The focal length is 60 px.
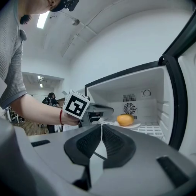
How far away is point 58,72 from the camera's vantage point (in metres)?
1.996

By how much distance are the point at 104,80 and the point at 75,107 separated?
171 mm

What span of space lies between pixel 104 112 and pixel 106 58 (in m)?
1.182

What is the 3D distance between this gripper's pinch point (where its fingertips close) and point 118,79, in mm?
188

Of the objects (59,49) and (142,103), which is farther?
(59,49)

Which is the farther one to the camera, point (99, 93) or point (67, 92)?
point (67, 92)

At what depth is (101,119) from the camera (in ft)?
1.334

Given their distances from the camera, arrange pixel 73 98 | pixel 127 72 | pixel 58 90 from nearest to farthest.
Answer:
pixel 73 98, pixel 127 72, pixel 58 90

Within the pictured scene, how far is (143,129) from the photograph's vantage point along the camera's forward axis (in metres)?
0.209

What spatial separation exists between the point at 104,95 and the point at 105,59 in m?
0.968

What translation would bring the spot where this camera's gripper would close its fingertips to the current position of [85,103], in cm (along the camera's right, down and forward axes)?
(-3.6, -3.4, 6.3)

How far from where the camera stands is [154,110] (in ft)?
0.827

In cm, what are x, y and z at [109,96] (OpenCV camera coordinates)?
(9.4, -0.8, 47.2)

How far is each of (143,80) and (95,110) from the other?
23.1cm

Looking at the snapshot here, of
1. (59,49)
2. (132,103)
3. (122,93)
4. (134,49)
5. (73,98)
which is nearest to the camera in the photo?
(73,98)

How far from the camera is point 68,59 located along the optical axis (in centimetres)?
232.5

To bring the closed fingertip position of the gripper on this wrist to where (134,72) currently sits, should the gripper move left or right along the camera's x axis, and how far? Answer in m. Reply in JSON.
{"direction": "right", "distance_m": 0.126}

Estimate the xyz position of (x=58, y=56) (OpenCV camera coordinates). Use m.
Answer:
(-1.802, -1.881, 1.994)

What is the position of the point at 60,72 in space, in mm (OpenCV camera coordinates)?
(-1581, -1065, 2062)

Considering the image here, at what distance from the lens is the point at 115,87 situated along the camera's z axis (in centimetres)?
31.7

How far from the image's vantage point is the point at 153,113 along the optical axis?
0.254m

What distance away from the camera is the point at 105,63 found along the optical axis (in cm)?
103.5

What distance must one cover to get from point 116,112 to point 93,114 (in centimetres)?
28.5

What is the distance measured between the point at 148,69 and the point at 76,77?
198.2 centimetres

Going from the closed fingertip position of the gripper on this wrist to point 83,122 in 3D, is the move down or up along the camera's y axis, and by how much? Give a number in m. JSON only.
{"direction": "down", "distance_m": 0.030}

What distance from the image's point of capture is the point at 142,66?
0.487 ft
